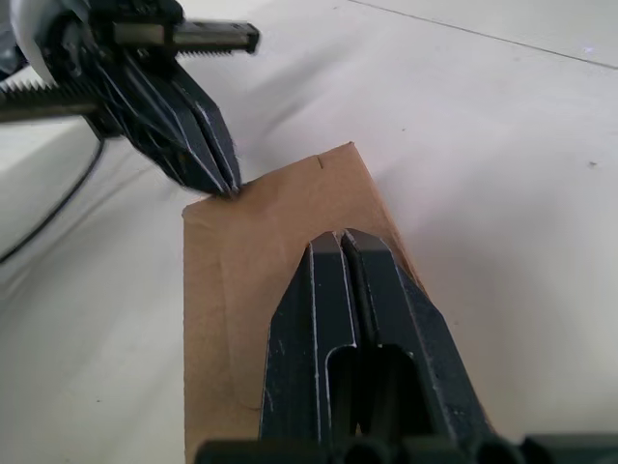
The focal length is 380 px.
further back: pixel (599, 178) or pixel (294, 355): pixel (599, 178)
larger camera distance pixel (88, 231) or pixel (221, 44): pixel (88, 231)
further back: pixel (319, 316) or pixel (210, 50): pixel (210, 50)
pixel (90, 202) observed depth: 25.4 cm
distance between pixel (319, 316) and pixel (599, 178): 15.6 cm
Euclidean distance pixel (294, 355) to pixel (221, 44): 16.7 cm
